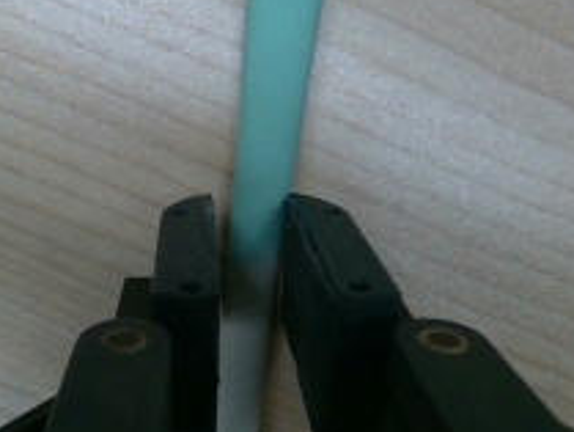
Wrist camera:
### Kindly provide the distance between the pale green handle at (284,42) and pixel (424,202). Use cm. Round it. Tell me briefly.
About 4 cm apart.

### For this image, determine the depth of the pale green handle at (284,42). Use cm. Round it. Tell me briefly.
Roughly 11 cm from the viewpoint.

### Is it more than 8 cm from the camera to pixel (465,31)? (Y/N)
Y

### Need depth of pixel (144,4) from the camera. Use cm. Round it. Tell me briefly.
Roughly 11 cm from the viewpoint.

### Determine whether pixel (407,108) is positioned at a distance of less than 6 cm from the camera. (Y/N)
N

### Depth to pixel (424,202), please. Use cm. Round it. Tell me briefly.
Close to 12 cm.

